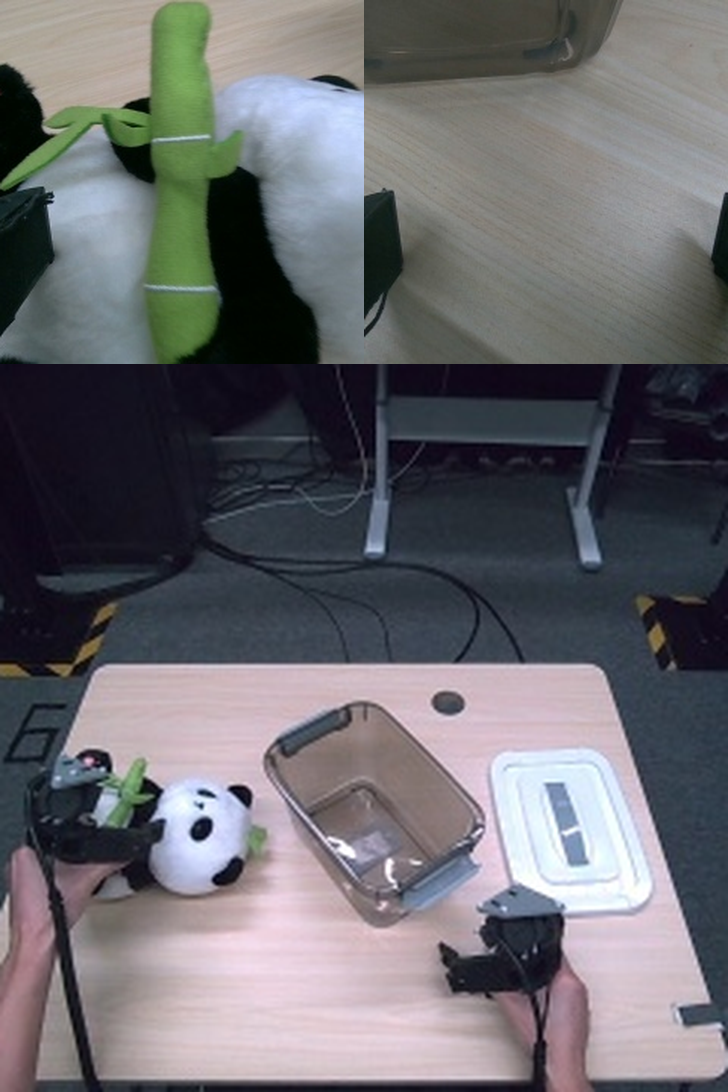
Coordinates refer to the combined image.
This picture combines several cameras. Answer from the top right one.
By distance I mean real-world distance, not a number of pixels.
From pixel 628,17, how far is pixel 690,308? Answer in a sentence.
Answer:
The estimated distance from pixel 690,308 to pixel 628,17 is 0.123 m.
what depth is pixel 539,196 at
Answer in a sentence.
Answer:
The distance from the camera to pixel 539,196 is 0.109 m.
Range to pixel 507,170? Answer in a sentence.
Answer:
The picture puts pixel 507,170 at a depth of 0.113 m.
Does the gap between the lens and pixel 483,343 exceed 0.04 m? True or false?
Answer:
True.
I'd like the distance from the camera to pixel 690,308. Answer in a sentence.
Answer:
From the viewpoint of this photo, pixel 690,308 is 0.096 m away.
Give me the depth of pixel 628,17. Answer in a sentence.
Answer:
Pixel 628,17 has a depth from the camera of 0.150 m.
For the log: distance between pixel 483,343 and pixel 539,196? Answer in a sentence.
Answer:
In the real scene, pixel 483,343 and pixel 539,196 are separated by 0.047 m, point to point.
